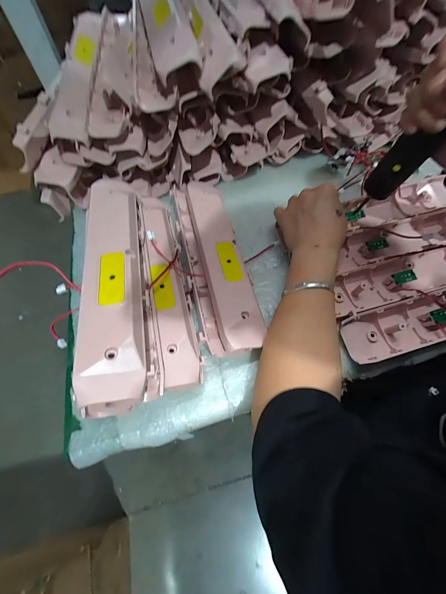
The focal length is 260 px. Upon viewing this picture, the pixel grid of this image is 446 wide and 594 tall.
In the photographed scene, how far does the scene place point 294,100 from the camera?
40.6cm

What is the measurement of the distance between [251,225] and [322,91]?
0.19 m

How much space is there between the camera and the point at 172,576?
0.80 metres

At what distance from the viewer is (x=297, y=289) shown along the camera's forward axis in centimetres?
26.4

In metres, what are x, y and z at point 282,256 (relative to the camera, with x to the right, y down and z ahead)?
(0.082, -0.055, 0.355)

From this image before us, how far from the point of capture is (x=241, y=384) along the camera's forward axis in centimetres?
27.4

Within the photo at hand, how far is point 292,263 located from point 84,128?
310 mm

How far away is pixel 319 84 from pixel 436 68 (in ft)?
0.57

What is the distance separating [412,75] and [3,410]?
1690mm

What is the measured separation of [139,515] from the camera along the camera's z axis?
0.85m

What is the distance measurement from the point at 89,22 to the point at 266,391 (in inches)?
23.30

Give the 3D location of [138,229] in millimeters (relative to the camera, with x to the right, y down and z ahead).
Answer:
(-97, -78, 299)

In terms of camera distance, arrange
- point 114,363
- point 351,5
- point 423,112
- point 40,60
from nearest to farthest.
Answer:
point 114,363 < point 423,112 < point 351,5 < point 40,60

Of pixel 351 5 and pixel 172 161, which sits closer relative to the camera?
pixel 351 5

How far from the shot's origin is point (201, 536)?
838 millimetres

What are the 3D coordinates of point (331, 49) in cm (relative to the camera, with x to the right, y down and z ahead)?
(12.7, -29.2, 30.5)

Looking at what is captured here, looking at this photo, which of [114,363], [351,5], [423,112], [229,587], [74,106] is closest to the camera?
[114,363]

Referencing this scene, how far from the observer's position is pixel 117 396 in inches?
7.37

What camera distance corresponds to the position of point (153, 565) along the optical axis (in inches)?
31.71

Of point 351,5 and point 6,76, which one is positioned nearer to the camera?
point 351,5

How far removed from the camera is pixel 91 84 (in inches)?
13.72

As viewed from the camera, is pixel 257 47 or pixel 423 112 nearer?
pixel 423 112

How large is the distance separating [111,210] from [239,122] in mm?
232
